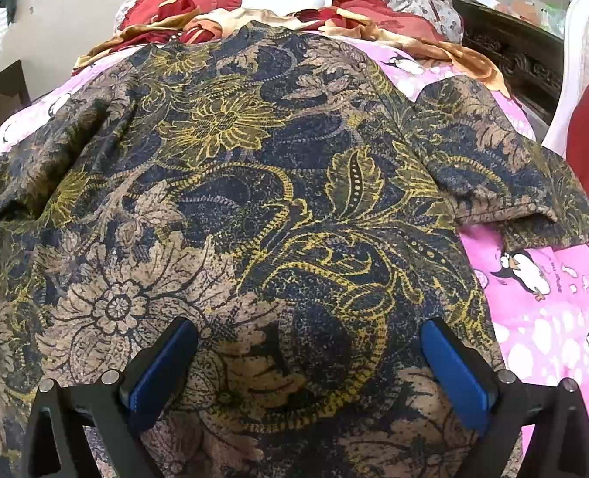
- The short sleeve at x=508, y=177 is how far from the camera (mm)? A rough figure will do. Answer in a sentence.
- The z-distance from the camera to the short sleeve at x=508, y=177 is 129 millimeters.
- How long would a straight line from the short sleeve at x=508, y=177 to the spot at pixel x=124, y=245 be (mm)? A rough figure will do. Answer in a sentence.
- As the crow flies, the short sleeve at x=508, y=177 to the spot at pixel x=124, y=245 is 237 millimeters.
- Next, the distance between the dark floral shirt at x=265, y=194 and the spot at pixel x=338, y=27. (in mm) A rough figure will do. Answer in a sentence.
- Taking depth into account, the dark floral shirt at x=265, y=194 and the spot at pixel x=338, y=27 are 398 millimeters apart.
